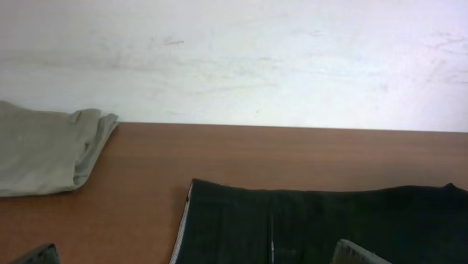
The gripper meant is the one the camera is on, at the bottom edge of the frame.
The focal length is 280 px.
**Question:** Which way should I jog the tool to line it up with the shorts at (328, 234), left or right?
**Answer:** Looks like right.

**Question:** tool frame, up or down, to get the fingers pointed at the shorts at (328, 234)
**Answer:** Go down.

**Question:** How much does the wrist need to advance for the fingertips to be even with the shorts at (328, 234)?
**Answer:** About 0.197 meters along the axis.

